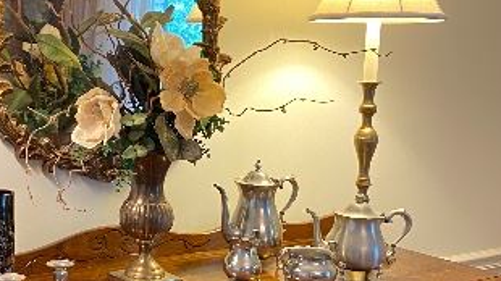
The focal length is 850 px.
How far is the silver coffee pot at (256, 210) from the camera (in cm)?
202.0
